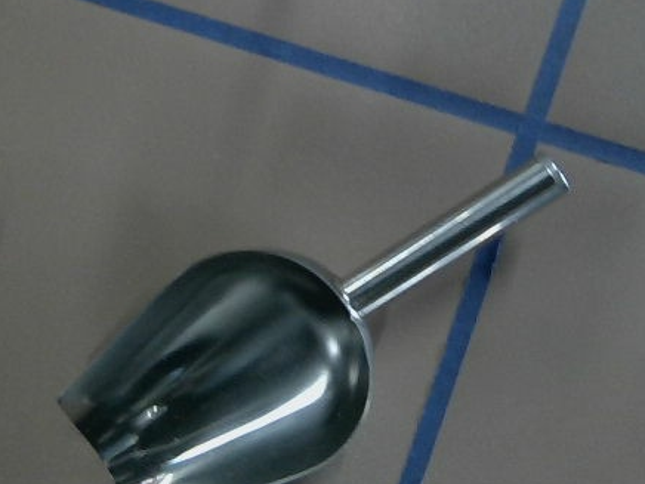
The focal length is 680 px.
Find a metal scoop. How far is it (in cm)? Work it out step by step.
Location: (234, 385)
Opposite edges: (106, 461), (560, 172)
Apparent size = √((560 − 106)² + (461 − 172)²) = 538 px
Real size ≈ 23.0 cm
Distance from the camera = focal length × real size / apparent size = 680 × 23.0 / 538 = 29.1 cm
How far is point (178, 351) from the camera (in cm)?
29.0
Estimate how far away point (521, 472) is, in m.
0.31
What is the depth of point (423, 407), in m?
0.31
